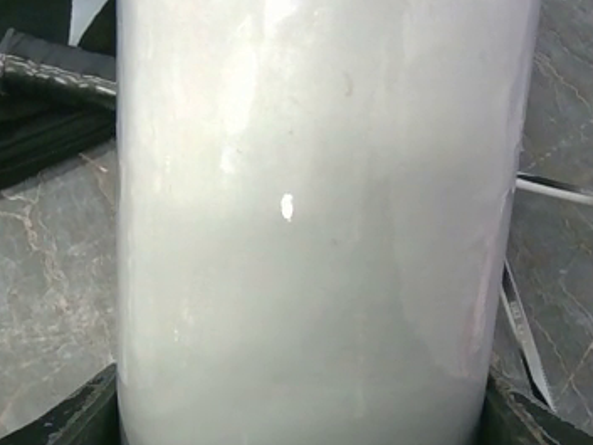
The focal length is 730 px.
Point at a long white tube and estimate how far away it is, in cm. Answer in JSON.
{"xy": [330, 7], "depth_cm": 8.5}
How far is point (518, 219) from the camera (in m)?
0.339
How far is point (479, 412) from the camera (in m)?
0.117
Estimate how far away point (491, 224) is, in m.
0.102
